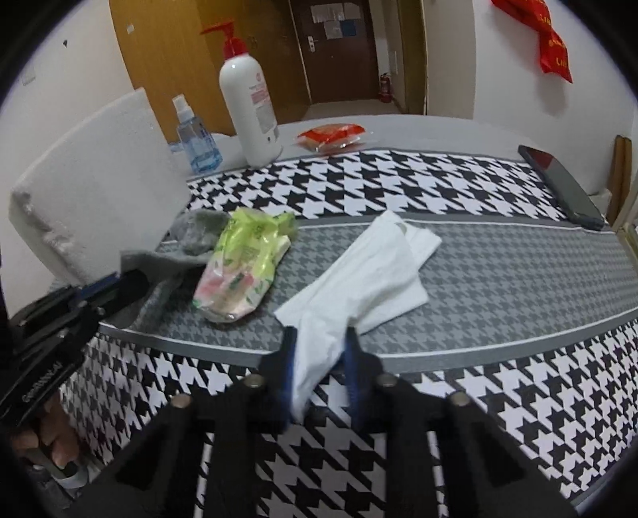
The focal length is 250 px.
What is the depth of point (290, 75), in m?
2.080
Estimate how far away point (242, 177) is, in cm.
27.4
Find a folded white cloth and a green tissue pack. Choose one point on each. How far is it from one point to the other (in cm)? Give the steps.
Folded white cloth: pixel (370, 271), depth ≈ 13.8 cm
Green tissue pack: pixel (243, 259), depth ≈ 14.6 cm
Offset in the image plane ≈ 7.7 cm
Depth offset = 14.6 − 13.8 = 0.8 cm
Straight-line distance = √(offset in the image plane² + depth offset²) = √(7.7² + 0.8²) = 7.7 cm
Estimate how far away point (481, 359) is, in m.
0.108
